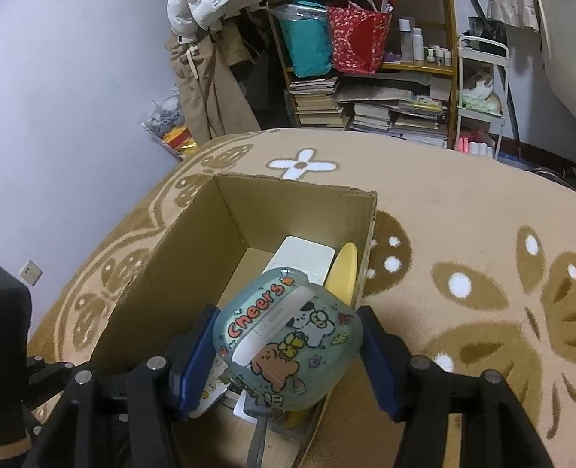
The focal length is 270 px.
Q: Taking depth into account, what's the distance between the point at [240, 131] and the point at [389, 34] (inches)?
A: 30.2
Q: i need the depth for the point at [389, 34]
Report lengths in inches.
A: 28.9
Q: how far away is the point at [204, 112] from the camera in this shot
Report lengths in inches.
A: 40.3
Q: Need depth of the point at [422, 309] from the camera. Report lengths in inches.
A: 8.5
Q: What distance separates the point at [424, 96] from the camera (inches)?
A: 33.9
Q: camera to the point at [410, 138] distance pls
Report lengths in inches.
A: 38.1
